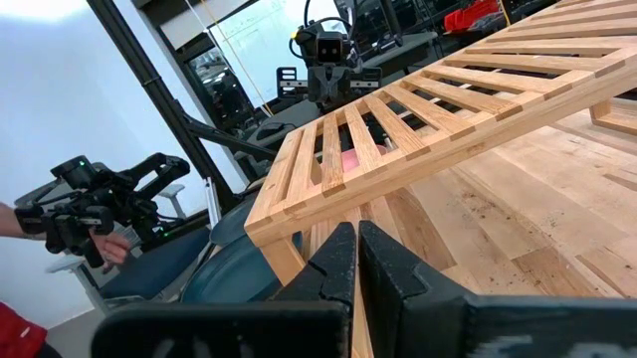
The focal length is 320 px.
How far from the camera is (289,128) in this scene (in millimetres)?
1140

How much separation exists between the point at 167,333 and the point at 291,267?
19.0 cm

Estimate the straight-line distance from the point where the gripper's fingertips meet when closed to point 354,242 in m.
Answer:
0.023

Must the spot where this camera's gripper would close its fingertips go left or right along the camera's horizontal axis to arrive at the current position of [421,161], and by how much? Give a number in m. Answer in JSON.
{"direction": "right", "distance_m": 0.046}

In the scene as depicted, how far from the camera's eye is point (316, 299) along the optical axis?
58mm

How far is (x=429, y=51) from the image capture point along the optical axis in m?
1.025

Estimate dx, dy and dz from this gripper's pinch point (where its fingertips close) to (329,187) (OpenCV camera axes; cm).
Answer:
(-0.8, -1.4, 9.3)

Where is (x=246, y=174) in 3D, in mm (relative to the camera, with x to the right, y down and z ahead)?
(-1022, -66, 4168)

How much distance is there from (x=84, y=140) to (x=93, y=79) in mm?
504

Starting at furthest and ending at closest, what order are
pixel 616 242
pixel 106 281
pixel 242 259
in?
1. pixel 106 281
2. pixel 242 259
3. pixel 616 242

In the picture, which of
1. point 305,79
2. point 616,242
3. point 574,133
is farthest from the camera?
point 305,79

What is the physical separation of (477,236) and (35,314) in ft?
12.876

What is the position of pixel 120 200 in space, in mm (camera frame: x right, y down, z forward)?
(-518, 53, 811)

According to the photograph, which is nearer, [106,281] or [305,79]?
[305,79]

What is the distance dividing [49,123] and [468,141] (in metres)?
3.106

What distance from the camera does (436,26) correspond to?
342.4 cm

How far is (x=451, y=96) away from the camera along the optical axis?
0.249 m

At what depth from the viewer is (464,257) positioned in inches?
12.74

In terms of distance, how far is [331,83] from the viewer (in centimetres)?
55.0

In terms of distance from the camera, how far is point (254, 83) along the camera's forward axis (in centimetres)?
356.8

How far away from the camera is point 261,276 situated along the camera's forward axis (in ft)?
1.496

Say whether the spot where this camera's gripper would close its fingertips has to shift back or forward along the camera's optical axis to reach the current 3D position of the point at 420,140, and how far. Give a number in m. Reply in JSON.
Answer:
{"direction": "forward", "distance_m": 0.090}

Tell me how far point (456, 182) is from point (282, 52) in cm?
329.2

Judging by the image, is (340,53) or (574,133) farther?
(340,53)

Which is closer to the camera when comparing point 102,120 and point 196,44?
point 102,120

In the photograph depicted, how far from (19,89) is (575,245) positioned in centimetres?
321.4

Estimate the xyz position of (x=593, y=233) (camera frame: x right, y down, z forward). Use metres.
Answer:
(0.235, 0.047, 0.280)
